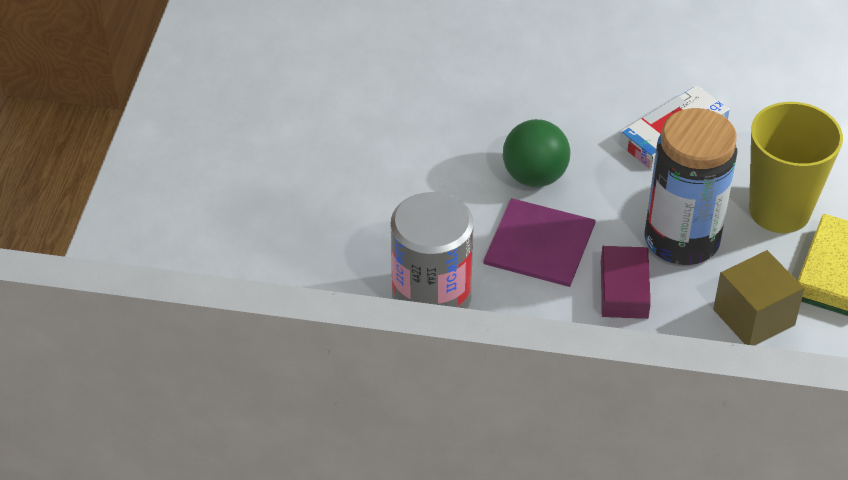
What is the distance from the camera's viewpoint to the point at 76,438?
0.959 meters

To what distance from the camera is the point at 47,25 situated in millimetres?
2921

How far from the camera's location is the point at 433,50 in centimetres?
186.1

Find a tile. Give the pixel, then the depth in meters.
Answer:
[539, 242], 1.671 meters

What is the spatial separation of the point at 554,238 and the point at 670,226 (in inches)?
4.65

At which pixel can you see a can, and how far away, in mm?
[432,250], 1528 mm

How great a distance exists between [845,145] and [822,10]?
0.683 ft

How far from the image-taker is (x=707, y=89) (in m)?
1.821

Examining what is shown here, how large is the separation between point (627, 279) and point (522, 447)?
737mm

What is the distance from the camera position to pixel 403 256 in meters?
1.547

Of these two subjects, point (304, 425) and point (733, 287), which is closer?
point (304, 425)

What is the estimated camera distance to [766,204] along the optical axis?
1660mm

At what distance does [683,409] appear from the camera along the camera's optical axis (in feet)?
2.783

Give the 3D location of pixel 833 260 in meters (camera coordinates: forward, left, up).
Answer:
(1.630, -0.384, -0.019)

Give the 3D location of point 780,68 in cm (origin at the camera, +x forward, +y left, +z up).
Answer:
(184.2, -37.7, 18.2)

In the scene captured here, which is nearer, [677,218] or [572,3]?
[677,218]

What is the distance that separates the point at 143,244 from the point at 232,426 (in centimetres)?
77.7

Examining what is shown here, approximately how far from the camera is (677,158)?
1.559 metres

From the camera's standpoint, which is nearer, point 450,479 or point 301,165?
point 450,479
